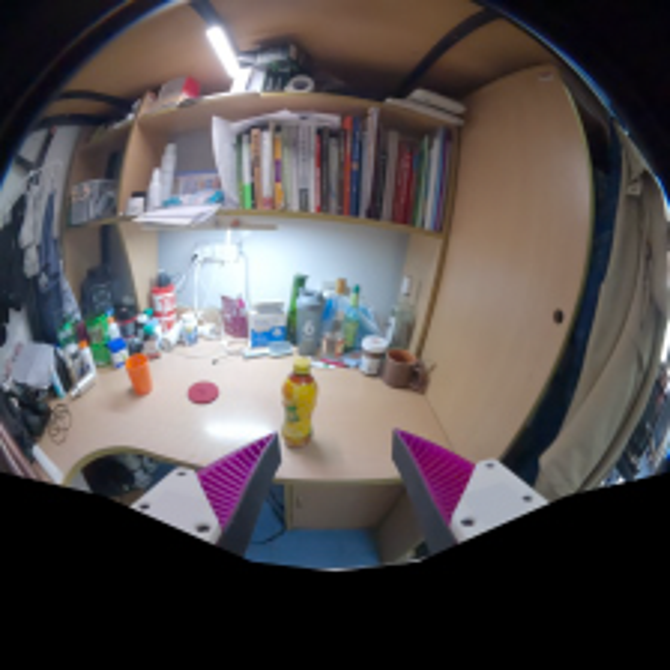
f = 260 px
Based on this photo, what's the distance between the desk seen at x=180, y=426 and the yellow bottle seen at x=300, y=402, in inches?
My estimate is 12.4 inches.
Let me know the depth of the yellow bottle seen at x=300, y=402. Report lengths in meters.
Around 0.457 meters.
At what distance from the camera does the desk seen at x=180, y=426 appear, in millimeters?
About 502 millimeters from the camera.
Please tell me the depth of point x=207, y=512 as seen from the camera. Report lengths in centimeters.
Depth: 6.5 centimeters.
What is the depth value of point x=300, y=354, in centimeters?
It's about 88.9 centimeters away.
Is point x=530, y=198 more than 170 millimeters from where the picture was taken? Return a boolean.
True
